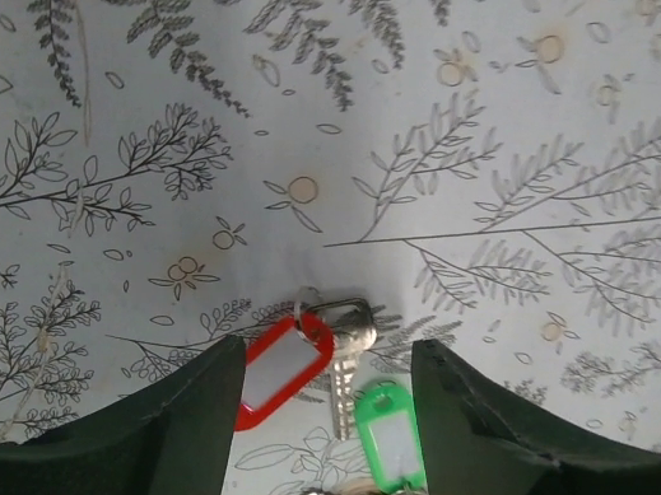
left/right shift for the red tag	left 0.014m
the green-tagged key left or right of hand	right
